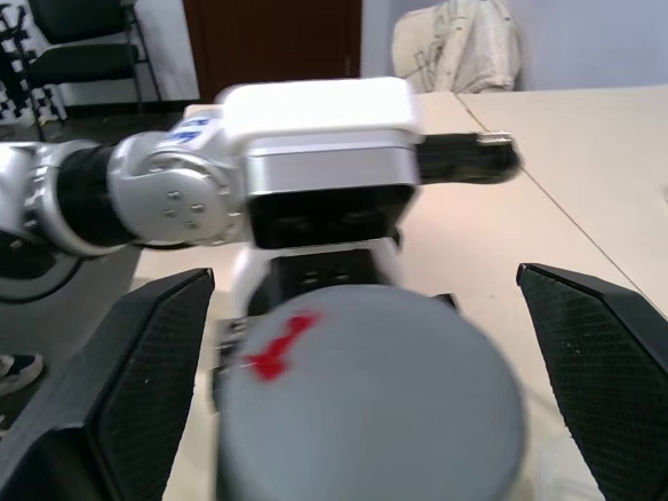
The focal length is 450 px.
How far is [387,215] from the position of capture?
123mm

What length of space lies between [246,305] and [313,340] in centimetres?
6.2

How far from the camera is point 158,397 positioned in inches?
2.85

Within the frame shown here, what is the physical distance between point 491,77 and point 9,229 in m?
1.146

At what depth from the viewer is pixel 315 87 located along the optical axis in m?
0.105

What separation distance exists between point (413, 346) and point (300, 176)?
0.046m

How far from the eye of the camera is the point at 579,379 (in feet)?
0.261

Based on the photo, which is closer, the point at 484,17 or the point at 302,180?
the point at 302,180

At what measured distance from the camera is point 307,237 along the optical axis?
128 millimetres

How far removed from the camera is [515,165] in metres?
0.144

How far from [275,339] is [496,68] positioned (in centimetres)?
122.5

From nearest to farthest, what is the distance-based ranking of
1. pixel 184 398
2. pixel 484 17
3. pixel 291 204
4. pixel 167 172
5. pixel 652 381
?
pixel 652 381 → pixel 184 398 → pixel 291 204 → pixel 167 172 → pixel 484 17

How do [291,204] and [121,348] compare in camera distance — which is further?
[291,204]

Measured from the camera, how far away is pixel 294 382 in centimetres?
7.2

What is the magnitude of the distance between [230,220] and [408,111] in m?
0.141

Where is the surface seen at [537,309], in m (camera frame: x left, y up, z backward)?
(-0.043, -0.012, -0.095)

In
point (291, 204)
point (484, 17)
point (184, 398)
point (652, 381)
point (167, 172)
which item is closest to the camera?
point (652, 381)

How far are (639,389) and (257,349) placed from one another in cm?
5.9

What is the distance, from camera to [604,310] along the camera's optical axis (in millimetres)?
73

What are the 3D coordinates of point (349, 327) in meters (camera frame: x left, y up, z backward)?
(-0.003, -0.013, -0.079)

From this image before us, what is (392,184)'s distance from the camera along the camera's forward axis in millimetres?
105

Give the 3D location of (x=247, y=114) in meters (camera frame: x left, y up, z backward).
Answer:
(0.020, 0.031, -0.102)
